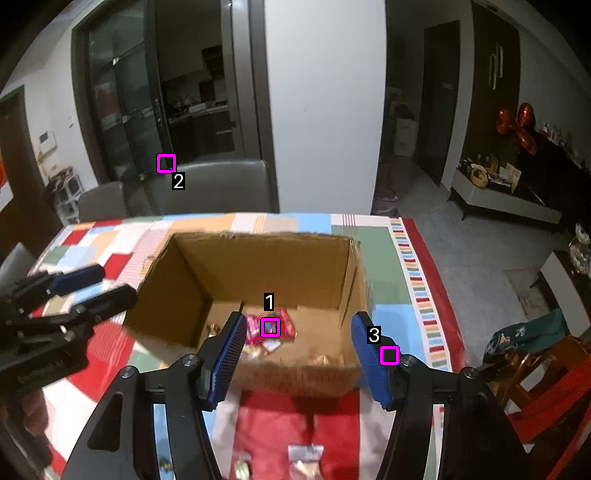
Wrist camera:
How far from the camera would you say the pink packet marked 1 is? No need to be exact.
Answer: 302 mm
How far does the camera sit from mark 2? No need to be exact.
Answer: 1314 mm
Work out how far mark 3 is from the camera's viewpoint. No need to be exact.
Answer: 82 mm
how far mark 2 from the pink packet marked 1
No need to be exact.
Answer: 1540 mm
